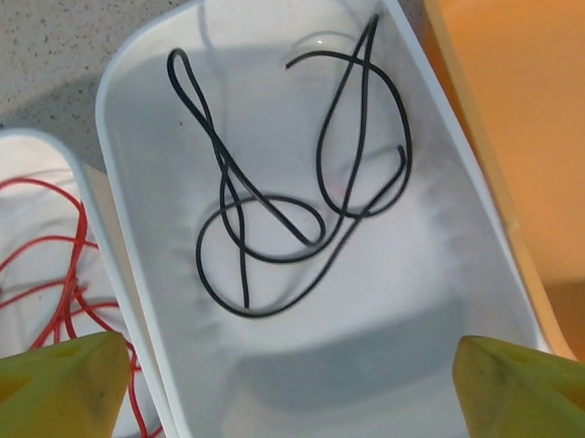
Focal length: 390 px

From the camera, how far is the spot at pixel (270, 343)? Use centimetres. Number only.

23.2

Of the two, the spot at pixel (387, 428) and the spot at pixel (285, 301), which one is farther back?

spot at pixel (285, 301)

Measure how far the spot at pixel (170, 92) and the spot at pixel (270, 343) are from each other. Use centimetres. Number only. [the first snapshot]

16.5

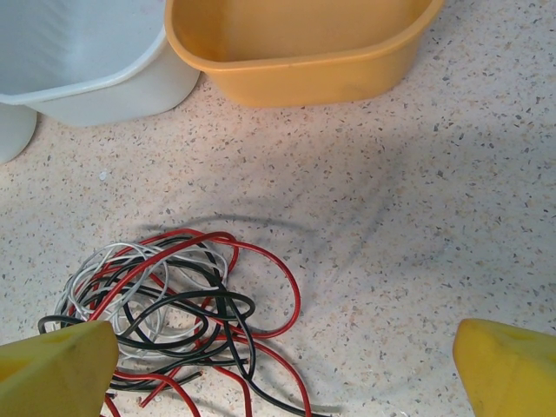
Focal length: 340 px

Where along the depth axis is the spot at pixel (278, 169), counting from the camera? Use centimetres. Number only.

23.9

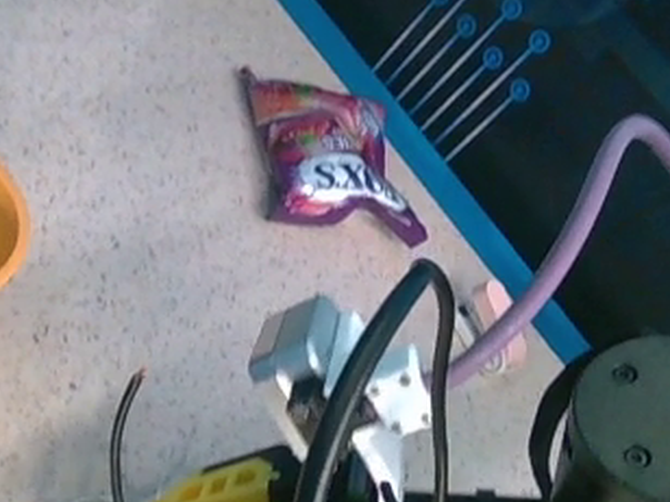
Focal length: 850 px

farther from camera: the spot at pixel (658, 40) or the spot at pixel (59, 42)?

spot at pixel (658, 40)

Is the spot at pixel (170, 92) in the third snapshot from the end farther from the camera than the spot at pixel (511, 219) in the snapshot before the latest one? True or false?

True

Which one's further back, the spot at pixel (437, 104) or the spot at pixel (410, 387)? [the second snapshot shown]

spot at pixel (437, 104)

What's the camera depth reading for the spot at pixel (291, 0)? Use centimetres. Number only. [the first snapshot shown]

21.3

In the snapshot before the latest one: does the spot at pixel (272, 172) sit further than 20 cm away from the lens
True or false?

True

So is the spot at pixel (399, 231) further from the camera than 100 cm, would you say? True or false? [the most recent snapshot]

False

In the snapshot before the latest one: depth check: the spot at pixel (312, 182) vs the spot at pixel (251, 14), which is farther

spot at pixel (251, 14)

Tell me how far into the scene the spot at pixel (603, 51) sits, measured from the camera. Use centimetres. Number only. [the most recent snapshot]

68.5

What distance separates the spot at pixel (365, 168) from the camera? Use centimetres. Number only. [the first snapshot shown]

23.6

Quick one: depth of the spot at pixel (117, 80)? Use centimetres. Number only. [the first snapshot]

20.6

